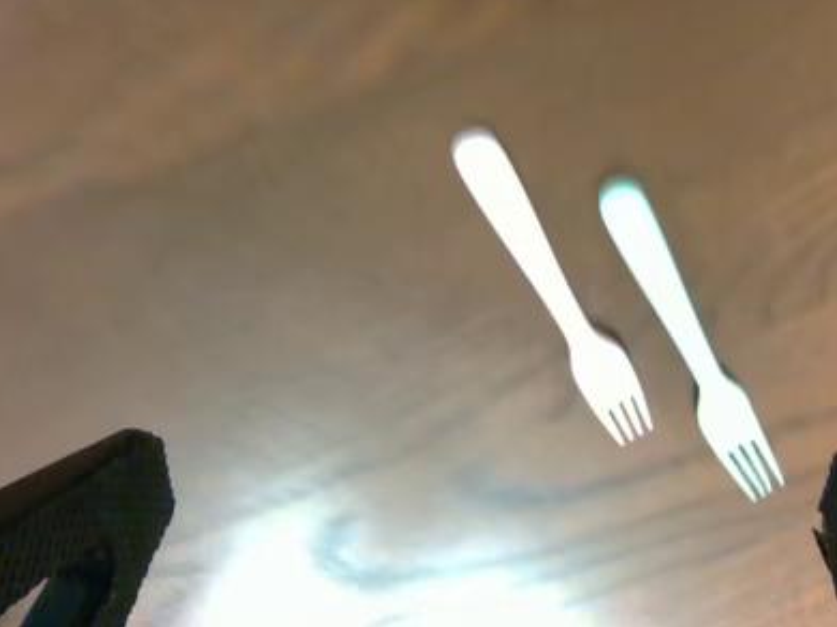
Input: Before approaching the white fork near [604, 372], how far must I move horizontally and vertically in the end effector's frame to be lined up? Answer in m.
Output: Shift 0.053 m to the right and 0.124 m down.
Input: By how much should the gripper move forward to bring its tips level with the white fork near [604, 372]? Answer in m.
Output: 0.204 m along the approach axis.
